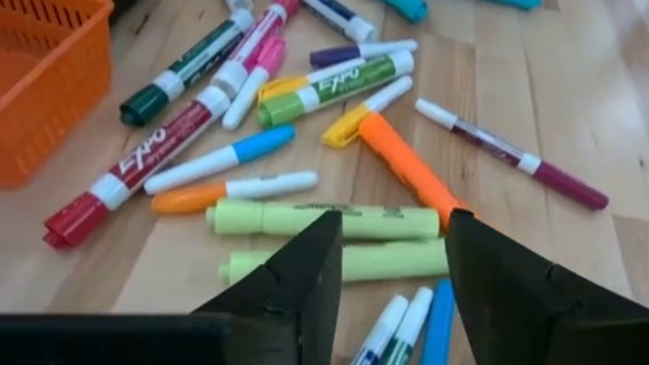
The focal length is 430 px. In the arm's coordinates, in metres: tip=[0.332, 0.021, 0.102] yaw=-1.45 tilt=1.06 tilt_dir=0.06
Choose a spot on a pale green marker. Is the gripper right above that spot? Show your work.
Pale green marker: at (284, 107)
Going straight down, the gripper lands at: (360, 353)
Error right in the picture ≈ -0.048 m
Error up in the picture ≈ 0.138 m
Picture right, in the arm's axes = (cos(yaw), sin(yaw)) = (cos(-1.45), sin(-1.45)) = (0.121, -0.993)
Picture up, in the arm's axes = (-sin(yaw), cos(yaw)) = (0.993, 0.121)
Move = error right × picture right + error up × picture up = -0.048 × (0.121, -0.993) + 0.138 × (0.993, 0.121) = (0.131, 0.064) m
Target = tip + move = (0.332, 0.021) + (0.131, 0.064) = (0.463, 0.085) m
Distance to move = √(0.131² + 0.064²) = 0.146 m
Lined up (within 0.02 m)? 0.146 ≥ 0.02, so no
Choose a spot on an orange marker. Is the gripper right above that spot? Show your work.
Orange marker: at (189, 199)
Going straight down, the gripper lands at: (360, 353)
Error right in the picture ≈ -0.090 m
Error up in the picture ≈ 0.070 m
Picture right, in the arm's axes = (cos(yaw), sin(yaw)) = (cos(-1.45), sin(-1.45)) = (0.121, -0.993)
Picture up, in the arm's axes = (-sin(yaw), cos(yaw)) = (0.993, 0.121)
Move = error right × picture right + error up × picture up = -0.090 × (0.121, -0.993) + 0.070 × (0.993, 0.121) = (0.059, 0.098) m
Target = tip + move = (0.332, 0.021) + (0.059, 0.098) = (0.391, 0.119) m
Distance to move = √(0.059² + 0.098²) = 0.114 m
Lined up (within 0.02 m)? 0.114 ≥ 0.02, so no
